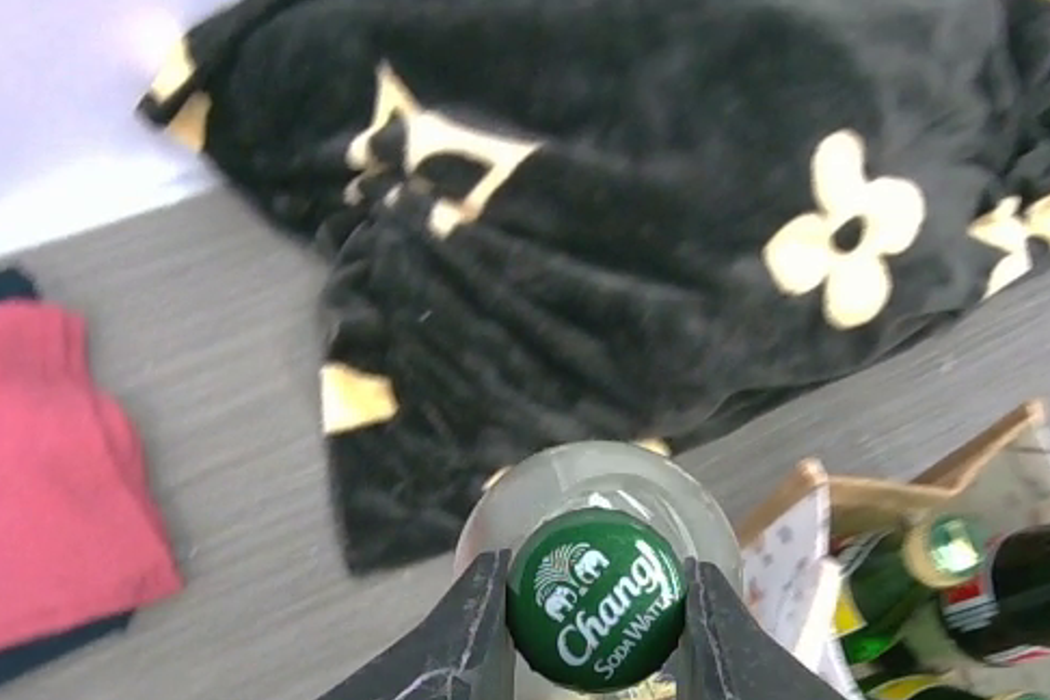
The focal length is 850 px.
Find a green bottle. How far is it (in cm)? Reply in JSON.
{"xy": [893, 569], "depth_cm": 36.9}
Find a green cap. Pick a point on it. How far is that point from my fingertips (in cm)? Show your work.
Where the fingertips would meet: at (590, 573), depth ≈ 14.9 cm
Green cap: at (595, 582), depth ≈ 12.6 cm
Forward = object depth - fingertip depth = 12.6 - 14.9 = -2.3 cm
Right of the fingertips ≈ 0.1 cm
Down from the fingertips ≈ -0.1 cm
Distance = √(forward² + right² + down²) = √((-2.3)² + 0.1² + (-0.1)²) = 2.3 cm
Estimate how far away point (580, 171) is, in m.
0.439
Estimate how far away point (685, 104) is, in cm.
44.7
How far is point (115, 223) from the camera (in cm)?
53.4
